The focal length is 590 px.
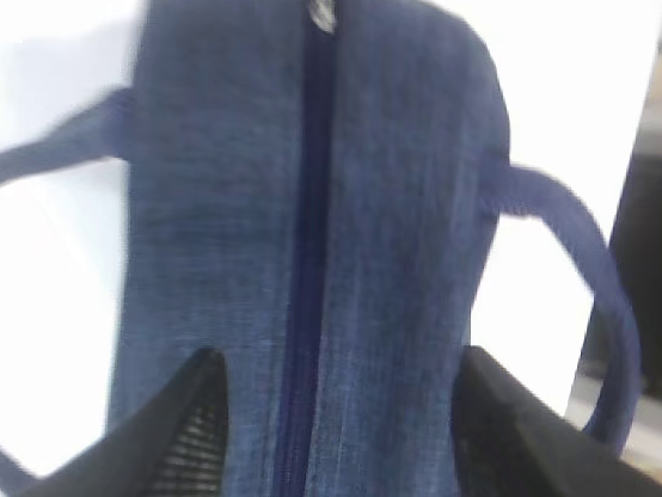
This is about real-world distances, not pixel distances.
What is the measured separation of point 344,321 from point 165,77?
8.9cm

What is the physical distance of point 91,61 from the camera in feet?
1.151

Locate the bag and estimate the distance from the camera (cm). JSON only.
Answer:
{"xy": [414, 207], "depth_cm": 16.9}

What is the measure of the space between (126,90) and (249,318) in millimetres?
76

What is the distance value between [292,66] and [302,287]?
0.066 metres

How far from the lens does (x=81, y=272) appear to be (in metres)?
0.358

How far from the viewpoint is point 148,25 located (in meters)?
0.173

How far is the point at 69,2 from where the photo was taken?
349 mm

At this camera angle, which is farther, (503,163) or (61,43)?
(61,43)

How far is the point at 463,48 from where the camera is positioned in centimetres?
17.7

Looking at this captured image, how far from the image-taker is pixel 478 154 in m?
0.168

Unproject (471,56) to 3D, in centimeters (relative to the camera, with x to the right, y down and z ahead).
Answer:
(4.2, -5.8, 17.6)

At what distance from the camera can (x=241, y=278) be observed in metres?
0.174

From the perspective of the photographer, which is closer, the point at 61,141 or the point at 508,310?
the point at 61,141

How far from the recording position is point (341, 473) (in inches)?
7.33

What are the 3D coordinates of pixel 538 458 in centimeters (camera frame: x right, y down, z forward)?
(2.7, 2.8, 7.9)

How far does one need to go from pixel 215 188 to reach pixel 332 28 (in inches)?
2.38
